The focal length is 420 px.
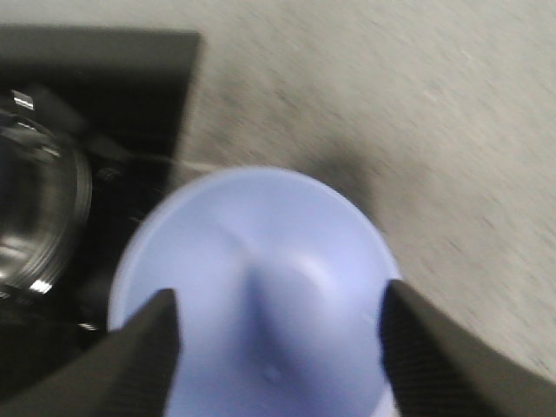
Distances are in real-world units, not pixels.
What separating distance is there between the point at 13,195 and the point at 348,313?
24.3 cm

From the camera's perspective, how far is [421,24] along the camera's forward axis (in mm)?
322

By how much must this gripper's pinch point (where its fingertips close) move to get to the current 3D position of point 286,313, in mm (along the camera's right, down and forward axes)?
(2, 39, 150)

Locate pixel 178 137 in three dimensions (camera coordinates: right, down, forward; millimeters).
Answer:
(-80, -48, 332)

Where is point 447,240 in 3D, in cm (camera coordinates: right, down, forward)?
(10.5, 2.6, 27.1)

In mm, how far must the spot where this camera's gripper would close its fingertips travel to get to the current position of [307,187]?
115

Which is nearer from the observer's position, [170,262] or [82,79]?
[170,262]

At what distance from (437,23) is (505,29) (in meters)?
0.05

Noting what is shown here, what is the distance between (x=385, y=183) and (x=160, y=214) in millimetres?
149

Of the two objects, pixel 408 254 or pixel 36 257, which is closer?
pixel 408 254

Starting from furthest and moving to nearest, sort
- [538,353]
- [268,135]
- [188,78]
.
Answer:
[188,78] > [268,135] > [538,353]

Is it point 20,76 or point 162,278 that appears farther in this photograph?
point 20,76

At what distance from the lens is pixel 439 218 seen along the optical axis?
276 millimetres

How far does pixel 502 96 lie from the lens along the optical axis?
0.29m

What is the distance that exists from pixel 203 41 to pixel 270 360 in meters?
0.26

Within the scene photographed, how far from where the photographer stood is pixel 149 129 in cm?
33.7

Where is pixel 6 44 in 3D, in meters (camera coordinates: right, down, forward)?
(-0.252, -0.142, 0.392)

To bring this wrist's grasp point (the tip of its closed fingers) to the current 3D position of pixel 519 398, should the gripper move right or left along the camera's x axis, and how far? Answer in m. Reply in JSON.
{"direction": "right", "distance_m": 0.034}

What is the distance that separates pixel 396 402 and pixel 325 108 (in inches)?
9.50

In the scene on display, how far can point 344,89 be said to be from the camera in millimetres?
318

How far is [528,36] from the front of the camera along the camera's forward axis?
30.2 centimetres

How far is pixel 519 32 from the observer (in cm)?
30.4

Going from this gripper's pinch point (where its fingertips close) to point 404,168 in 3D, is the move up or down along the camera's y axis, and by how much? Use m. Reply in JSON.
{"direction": "up", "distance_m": 0.053}

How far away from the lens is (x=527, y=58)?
29.7cm

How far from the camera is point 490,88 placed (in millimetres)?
296

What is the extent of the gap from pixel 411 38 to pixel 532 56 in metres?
0.08

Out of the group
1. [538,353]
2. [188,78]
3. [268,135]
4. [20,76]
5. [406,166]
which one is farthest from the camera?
[20,76]
